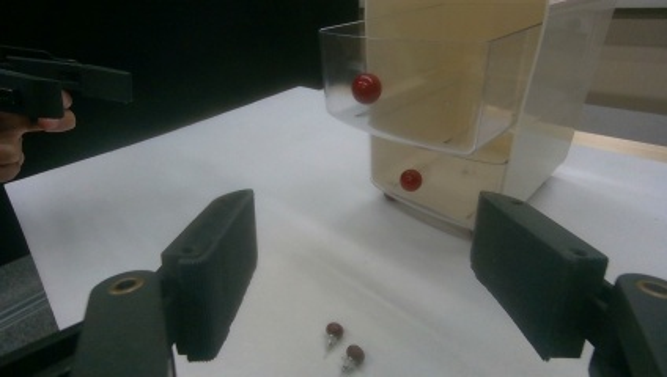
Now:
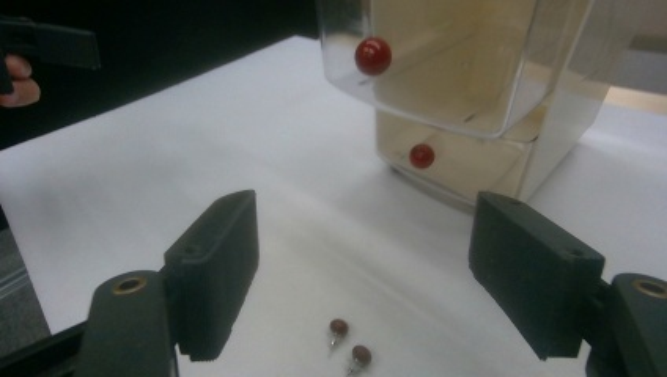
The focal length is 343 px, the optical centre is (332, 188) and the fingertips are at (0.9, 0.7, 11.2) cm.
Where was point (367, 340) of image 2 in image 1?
[361, 341]
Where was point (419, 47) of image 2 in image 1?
[407, 90]
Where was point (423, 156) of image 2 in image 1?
[412, 180]
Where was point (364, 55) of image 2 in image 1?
[358, 87]
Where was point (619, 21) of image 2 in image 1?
[570, 76]
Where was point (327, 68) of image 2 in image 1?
[329, 104]
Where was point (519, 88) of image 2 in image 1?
[483, 119]
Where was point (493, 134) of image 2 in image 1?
[466, 151]
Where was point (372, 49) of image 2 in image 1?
[365, 82]
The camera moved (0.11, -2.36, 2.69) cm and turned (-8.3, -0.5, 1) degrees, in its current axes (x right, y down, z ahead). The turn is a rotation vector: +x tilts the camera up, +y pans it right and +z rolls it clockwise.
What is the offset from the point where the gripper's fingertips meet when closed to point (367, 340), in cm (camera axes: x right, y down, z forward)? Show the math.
Match in image 1: (361, 341)
Lens distortion: small
Corrected for the turn = (361, 341) rotated by (8.3, 0.5, -1) degrees = (365, 284)
Disparity in y = 284 - 340 = -56 px
Pixels from centre = 284 - 188 = 96 px
Depth = (focal length * move down - pixels from centre * move ahead) / disparity = (343 * (-2.36) - 96 * 2.69) / (-56) = (-809.48 - 258.24) / (-56) = -1067.72 / (-56) = 19.1 cm
Right of the camera = (x - centre x) * depth / focal length = (367 - 332) * 19.1 / 343 = 1.9 cm
Down from the camera = (y - centre y) * depth / focal length = (340 - 188) * 19.1 / 343 = 8.5 cm
Offset = (right, down, depth) - fingertips = (1.9, 8.5, 19.1) - (0.9, 0.7, 11.2) = (1.0, 7.8, 7.9) cm
Between the fingers? no
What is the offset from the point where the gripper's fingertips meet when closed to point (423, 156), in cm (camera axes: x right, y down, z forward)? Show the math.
Match in image 1: (412, 180)
Lens distortion: small
Corrected for the turn = (412, 180) rotated by (8.3, 0.5, -1) degrees = (416, 128)
Disparity in y = 128 - 156 = -28 px
Pixels from centre = 128 - 188 = -60 px
Depth = (focal length * move down - pixels from centre * move ahead) / disparity = (343 * (-2.36) - (-60) * 2.69) / (-28) = (-809.48 - (-161.4)) / (-28) = -648.08 / (-28) = 23.1 cm
Right of the camera = (x - centre x) * depth / focal length = (423 - 332) * 23.1 / 343 = 6.1 cm
Down from the camera = (y - centre y) * depth / focal length = (156 - 188) * 23.1 / 343 = -2.2 cm
Offset = (right, down, depth) - fingertips = (6.1, -2.2, 23.1) - (0.9, 0.7, 11.2) = (5.2, -2.9, 11.9) cm
Between the fingers? no
